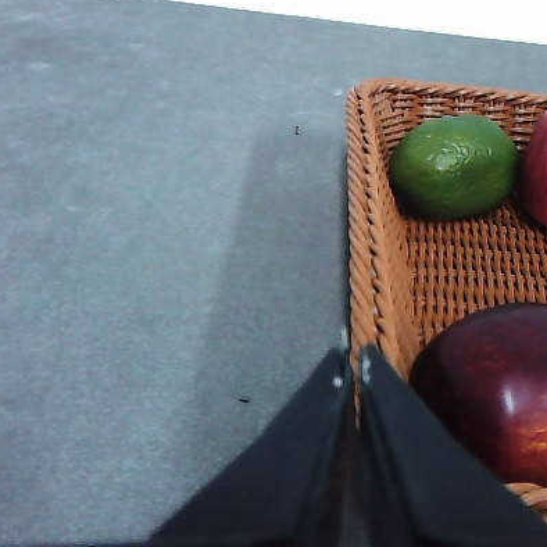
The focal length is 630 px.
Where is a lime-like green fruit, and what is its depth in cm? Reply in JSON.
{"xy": [454, 165], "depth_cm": 33.3}
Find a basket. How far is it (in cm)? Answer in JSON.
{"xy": [508, 256], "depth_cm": 34.4}
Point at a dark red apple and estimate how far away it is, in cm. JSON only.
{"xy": [521, 389], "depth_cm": 19.0}
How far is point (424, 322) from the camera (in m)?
0.290
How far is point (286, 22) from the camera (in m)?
0.687
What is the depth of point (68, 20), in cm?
60.6
